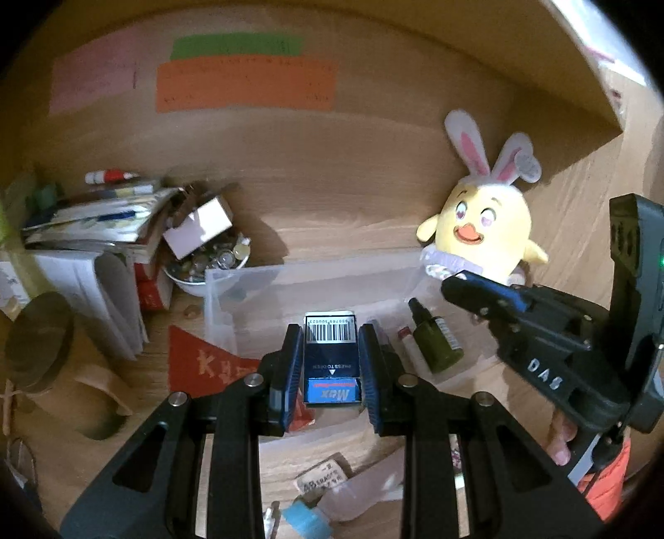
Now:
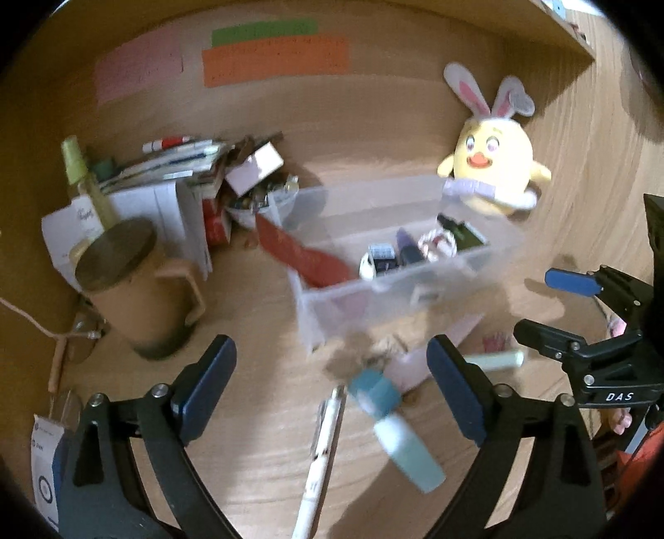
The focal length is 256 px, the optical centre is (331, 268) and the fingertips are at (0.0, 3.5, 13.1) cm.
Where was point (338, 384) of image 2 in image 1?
[274, 500]
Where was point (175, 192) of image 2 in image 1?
[94, 271]
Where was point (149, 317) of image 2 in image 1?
[77, 413]
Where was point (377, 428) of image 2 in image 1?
out of view
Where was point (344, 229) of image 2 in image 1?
[300, 307]
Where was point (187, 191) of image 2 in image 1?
[114, 259]
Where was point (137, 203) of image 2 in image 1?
[60, 271]
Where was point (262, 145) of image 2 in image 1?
[208, 200]
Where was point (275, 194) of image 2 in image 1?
[215, 268]
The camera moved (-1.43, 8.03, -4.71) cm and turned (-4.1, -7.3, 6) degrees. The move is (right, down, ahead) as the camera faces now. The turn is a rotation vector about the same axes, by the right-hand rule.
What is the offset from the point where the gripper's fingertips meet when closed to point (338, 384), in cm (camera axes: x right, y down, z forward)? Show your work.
In image 1: (274, 500)
Lens distortion: too large to triangulate
Estimated depth ≈ 19.8 cm
Right of the camera ≈ 0.6 cm
Down from the camera ≈ 9.7 cm
From the fingertips = (right, down, depth) - fingertips = (0.6, 9.7, 19.8) - (0.0, 3.5, 13.1) = (0.6, 6.2, 6.7) cm
Between the fingers? no
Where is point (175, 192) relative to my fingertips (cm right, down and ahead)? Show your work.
In image 1: (94, 271)
Lens distortion: too large to triangulate
Estimated depth ≈ 19.9 cm
Right of the camera ≈ -14.6 cm
Down from the camera ≈ -7.1 cm
From the fingertips = (right, down, depth) - fingertips = (-14.6, -7.1, 19.9) - (0.0, 3.5, 13.1) = (-14.6, -10.6, 6.8) cm
Between the fingers? no
